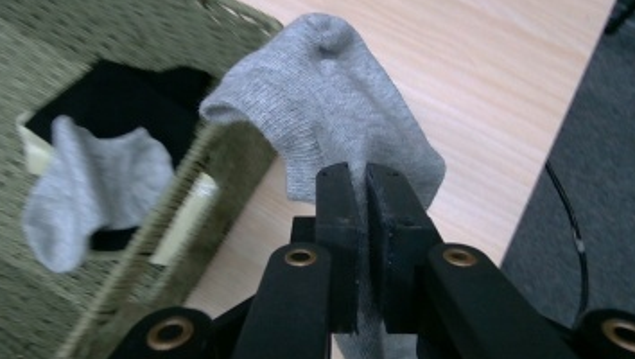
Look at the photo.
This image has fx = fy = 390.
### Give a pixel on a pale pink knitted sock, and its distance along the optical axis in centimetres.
no pale pink knitted sock visible

